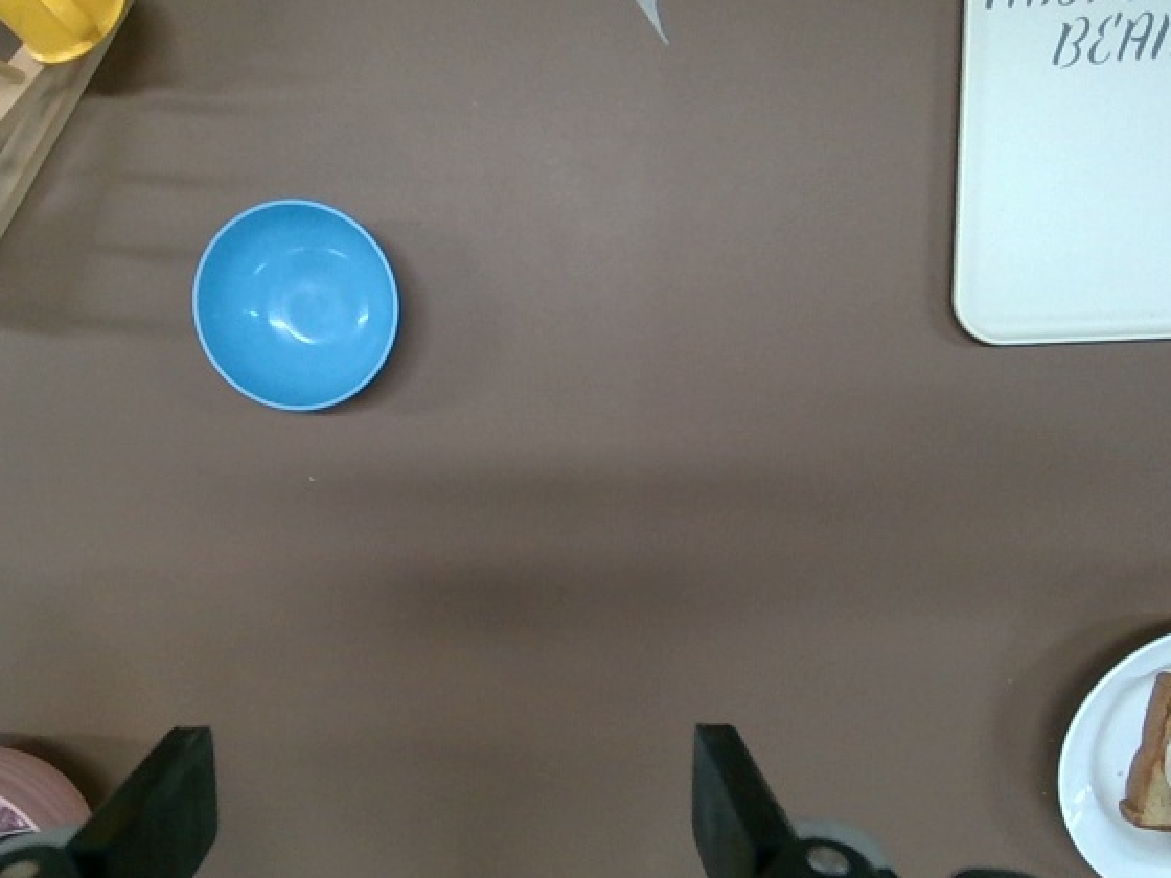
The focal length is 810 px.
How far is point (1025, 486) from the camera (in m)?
0.561
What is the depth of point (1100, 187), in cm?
52.9
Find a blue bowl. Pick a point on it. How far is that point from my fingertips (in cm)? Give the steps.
Where the fingertips would meet: pixel (458, 742), depth ~ 16.4 cm
Blue bowl: pixel (295, 306), depth ~ 55.9 cm
Forward = object depth - fingertip depth = 55.9 - 16.4 = 39.5 cm
Right of the fingertips ~ -13.7 cm
Down from the fingertips ~ -15.2 cm
Straight-line distance = sqrt(forward**2 + right**2 + down**2) = sqrt(39.5**2 + (-13.7)**2 + (-15.2)**2) = 44.5 cm
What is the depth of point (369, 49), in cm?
54.1
